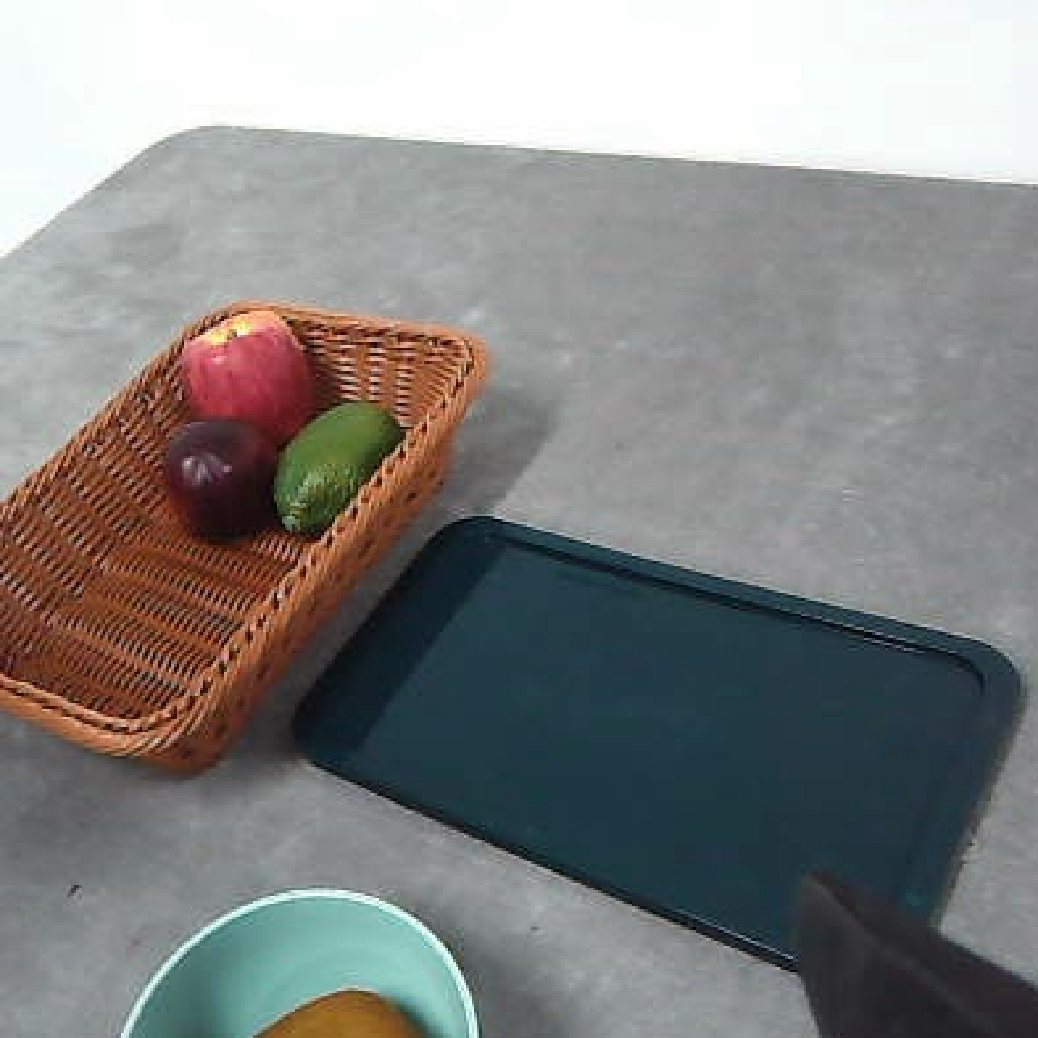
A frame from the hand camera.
In real life, the green fruit at (338, 464) is about 7.6 cm long.
A straight line from the red apple at (243, 367) to the dark flat plate at (665, 723) would be 28.8 cm long.
The real-world length of the dark flat plate comes to approximately 27.1 cm.
Between the dark flat plate and the dark red-purple fruit at (217, 478), the object deeper in the scene is the dark red-purple fruit.
